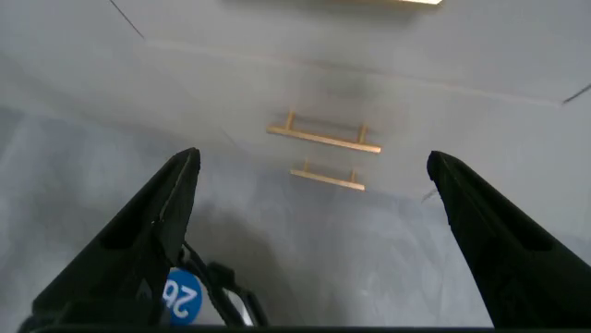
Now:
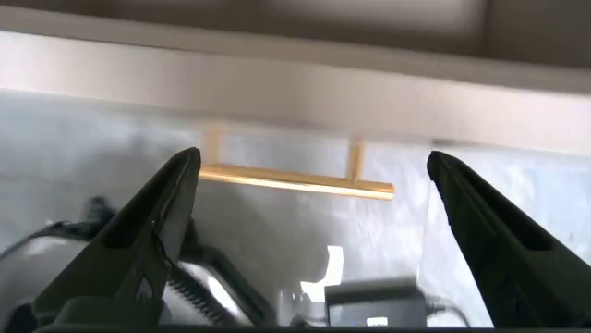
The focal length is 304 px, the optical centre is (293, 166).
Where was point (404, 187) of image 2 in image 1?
[416, 271]
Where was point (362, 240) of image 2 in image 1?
[374, 316]
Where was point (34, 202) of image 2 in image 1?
hidden
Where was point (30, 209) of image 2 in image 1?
hidden
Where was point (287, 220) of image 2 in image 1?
[309, 284]
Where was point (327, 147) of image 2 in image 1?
[351, 226]
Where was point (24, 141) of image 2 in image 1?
[127, 188]
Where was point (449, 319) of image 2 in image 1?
out of view
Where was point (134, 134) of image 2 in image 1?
[204, 194]
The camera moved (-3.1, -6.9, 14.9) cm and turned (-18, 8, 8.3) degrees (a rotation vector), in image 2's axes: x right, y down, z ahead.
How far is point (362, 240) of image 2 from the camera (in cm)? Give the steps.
Match in image 1: (374, 316)
Lens distortion: small
Without the rotation = (374, 316) rotated by (18, -8, -8.3) degrees = (336, 199)
Shift in y = 199 - 240 = -41 px
Pixels from centre = 199 - 166 = 33 px
Depth = (focal length * move down - pixels from centre * move ahead) / shift = (304 * (-6.9) - 33 * 14.9) / (-41) = (-2097.6 - 491.7) / (-41) = -2589.3 / (-41) = 63.2 cm
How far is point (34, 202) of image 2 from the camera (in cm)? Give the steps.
Match in image 1: hidden, so can't triangulate
Depth: about 64.4 cm
